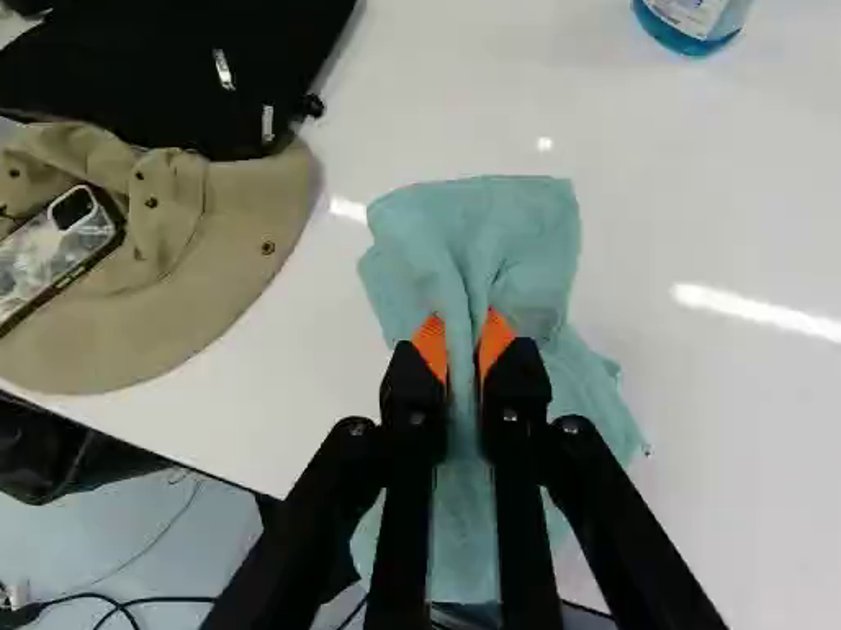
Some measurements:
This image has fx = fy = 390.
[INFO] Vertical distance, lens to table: 29 cm.
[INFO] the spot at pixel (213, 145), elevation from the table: 4 cm.
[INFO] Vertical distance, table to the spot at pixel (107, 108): 6 cm.
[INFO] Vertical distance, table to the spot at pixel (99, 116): 6 cm.
